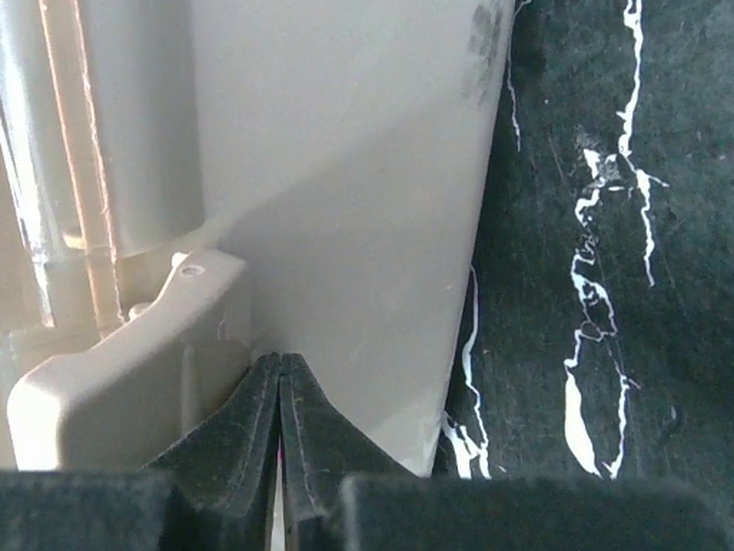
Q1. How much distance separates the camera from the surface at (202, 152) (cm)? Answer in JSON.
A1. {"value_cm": 11.6}

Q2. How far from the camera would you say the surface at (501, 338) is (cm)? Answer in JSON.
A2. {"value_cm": 19.2}

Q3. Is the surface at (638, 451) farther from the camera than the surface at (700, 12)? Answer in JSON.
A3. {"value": true}

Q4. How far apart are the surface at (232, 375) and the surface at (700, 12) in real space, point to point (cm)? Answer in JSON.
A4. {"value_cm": 11.4}

